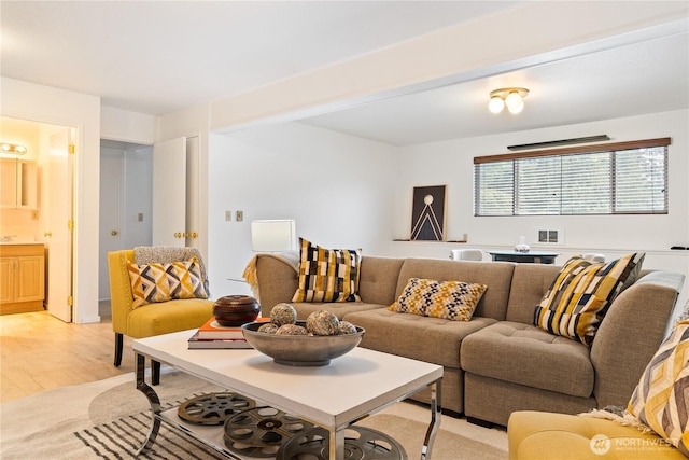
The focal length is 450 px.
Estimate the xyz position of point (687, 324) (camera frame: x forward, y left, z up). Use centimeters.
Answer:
(127, -97, -27)

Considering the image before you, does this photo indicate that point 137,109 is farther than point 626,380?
Yes

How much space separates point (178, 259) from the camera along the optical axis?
141 inches

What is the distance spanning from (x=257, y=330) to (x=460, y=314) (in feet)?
4.92

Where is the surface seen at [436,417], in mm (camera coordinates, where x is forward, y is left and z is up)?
(1636, -335, -683)

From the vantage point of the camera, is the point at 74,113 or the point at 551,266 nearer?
the point at 551,266

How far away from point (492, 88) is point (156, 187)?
13.5 ft

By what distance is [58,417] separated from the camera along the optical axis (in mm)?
2332

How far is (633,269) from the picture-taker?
228 centimetres

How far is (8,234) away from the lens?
607 cm

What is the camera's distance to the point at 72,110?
4770 mm

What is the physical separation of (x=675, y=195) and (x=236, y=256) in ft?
17.0

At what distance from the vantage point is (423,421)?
7.64 feet

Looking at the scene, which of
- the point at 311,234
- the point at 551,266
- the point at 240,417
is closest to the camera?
the point at 240,417

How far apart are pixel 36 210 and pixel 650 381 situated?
23.4 ft

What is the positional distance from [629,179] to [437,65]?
3.70m

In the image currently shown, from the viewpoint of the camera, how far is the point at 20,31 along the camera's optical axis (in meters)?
3.34

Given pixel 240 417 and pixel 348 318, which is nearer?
pixel 240 417

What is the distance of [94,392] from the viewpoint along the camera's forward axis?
2689 mm

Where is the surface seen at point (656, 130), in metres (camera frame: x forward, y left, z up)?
(5.31, -3.69, 1.17)

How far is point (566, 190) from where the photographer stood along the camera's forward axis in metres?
6.00

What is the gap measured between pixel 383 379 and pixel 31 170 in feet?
21.3

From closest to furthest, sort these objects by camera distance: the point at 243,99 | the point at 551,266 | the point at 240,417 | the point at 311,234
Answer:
the point at 240,417 → the point at 551,266 → the point at 243,99 → the point at 311,234
